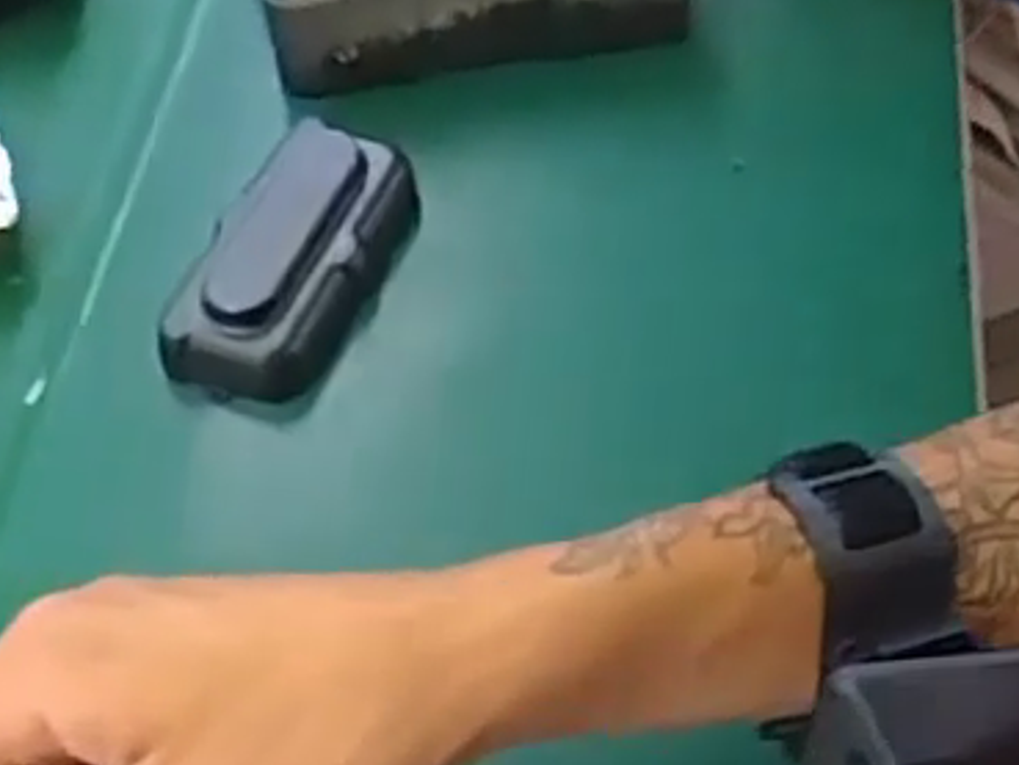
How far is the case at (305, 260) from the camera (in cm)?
51.0
